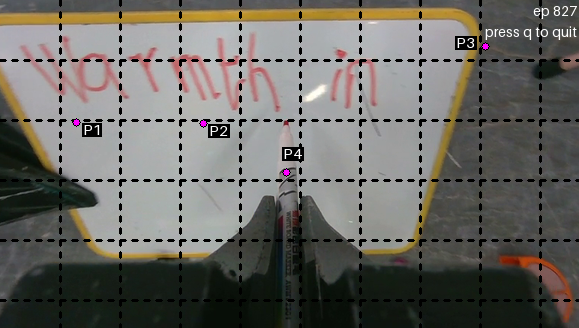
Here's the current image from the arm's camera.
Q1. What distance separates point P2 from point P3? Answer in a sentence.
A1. The direct distance between point P2 and point P3 works out to 34.3 centimetres.

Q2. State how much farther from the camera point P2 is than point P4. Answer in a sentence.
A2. Relative to the camera, point P2 is deeper than point P4 by 7.3 centimetres.

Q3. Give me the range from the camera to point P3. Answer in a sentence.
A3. As far as I can tell, point P3 is 37.9 centimetres from the camera.

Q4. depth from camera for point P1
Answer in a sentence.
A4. From where the picture was taken, point P1 is about 22.7 centimetres away.

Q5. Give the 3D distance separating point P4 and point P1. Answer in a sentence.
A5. The distance separating point P4 and point P1 is roughly 16.6 centimetres.

